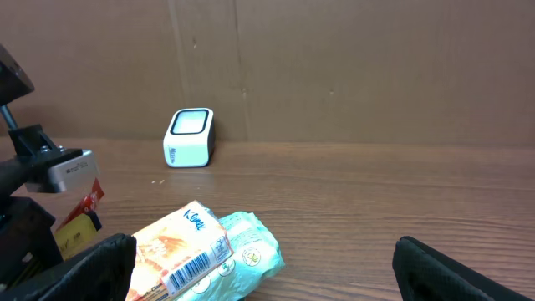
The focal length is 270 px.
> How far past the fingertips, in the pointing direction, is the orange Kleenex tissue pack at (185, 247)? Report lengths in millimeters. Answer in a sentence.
The remaining forward travel before the fingers are even with the orange Kleenex tissue pack at (185, 247) is 62 mm.
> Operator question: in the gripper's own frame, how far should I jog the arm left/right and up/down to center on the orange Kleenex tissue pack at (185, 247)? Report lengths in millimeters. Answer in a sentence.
The sideways and vertical offset from the gripper's axis to the orange Kleenex tissue pack at (185, 247) is 53 mm left and 61 mm down.
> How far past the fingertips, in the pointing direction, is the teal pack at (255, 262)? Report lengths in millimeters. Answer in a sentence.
The remaining forward travel before the fingers are even with the teal pack at (255, 262) is 66 mm.
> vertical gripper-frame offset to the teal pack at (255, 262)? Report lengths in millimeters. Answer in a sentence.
Measured in the wrist cam image, the teal pack at (255, 262)'s vertical distance from the end effector's aim line is 78 mm down.
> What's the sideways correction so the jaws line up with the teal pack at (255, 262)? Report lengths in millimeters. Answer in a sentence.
Compared with the fingertips, the teal pack at (255, 262) sits off to the side by 7 mm left.
